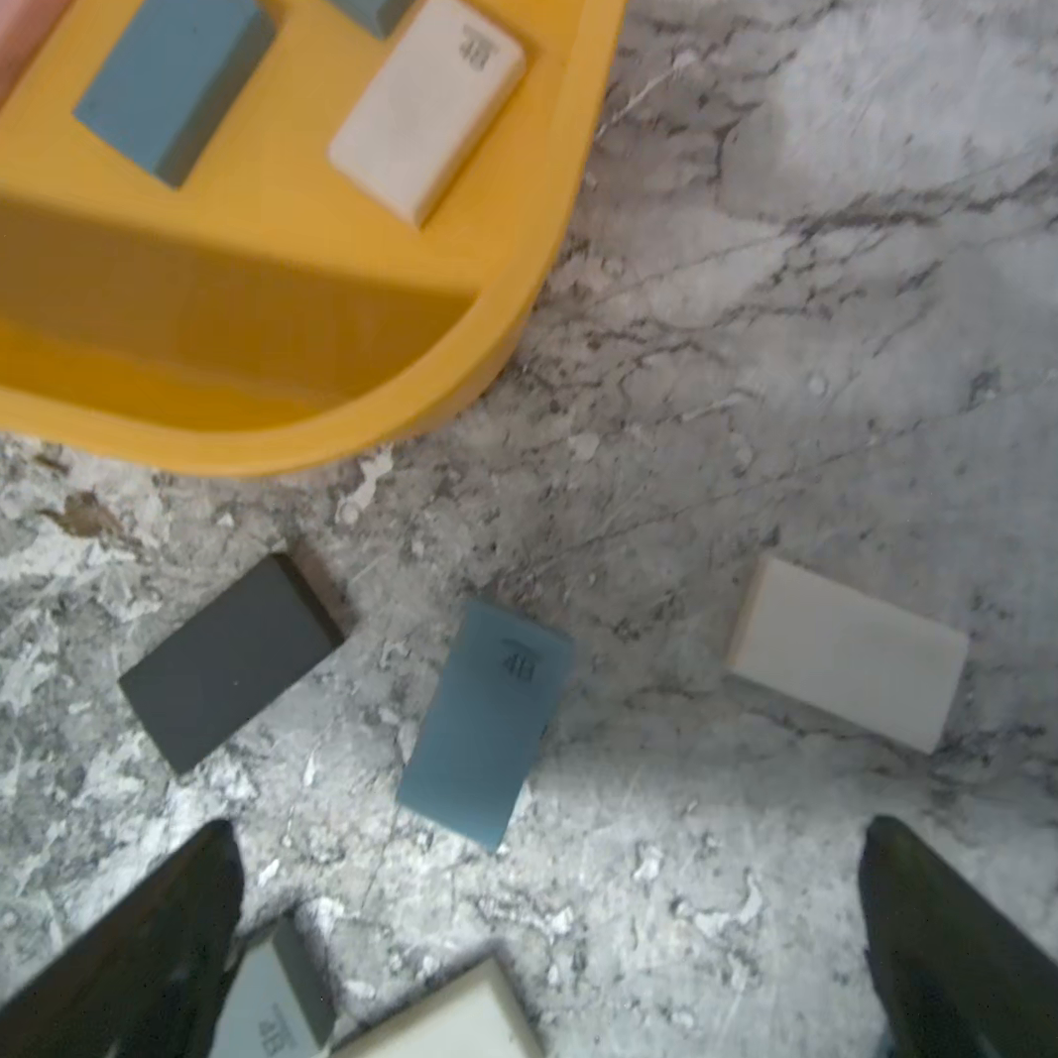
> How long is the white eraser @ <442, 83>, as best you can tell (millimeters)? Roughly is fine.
approx. 45 mm
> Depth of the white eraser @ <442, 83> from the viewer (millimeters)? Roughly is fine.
approx. 151 mm
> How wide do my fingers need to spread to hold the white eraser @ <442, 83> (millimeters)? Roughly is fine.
approx. 27 mm
